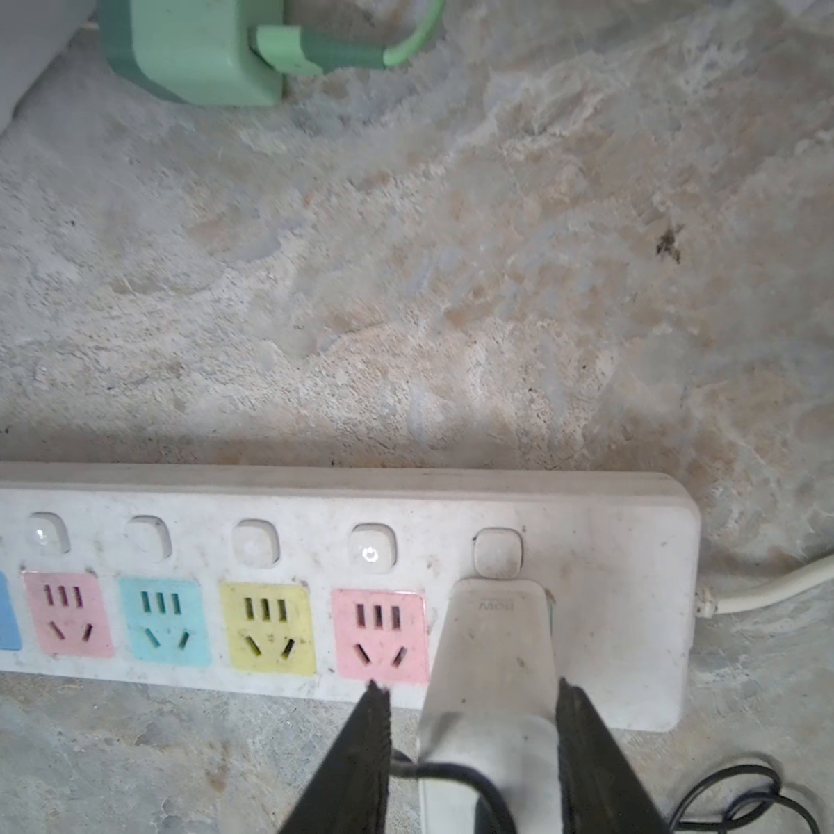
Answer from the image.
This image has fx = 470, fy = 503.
Q: Check whether the multi-colour power strip at pixel x=270, y=580 lies right of the TCP.
[A] Yes [B] No
A: [B] No
Q: How far does the TCP still need to travel forward to reach the level of the multi-colour power strip at pixel x=270, y=580?
[A] 32 millimetres [B] 46 millimetres [C] 67 millimetres [D] 98 millimetres
A: [C] 67 millimetres
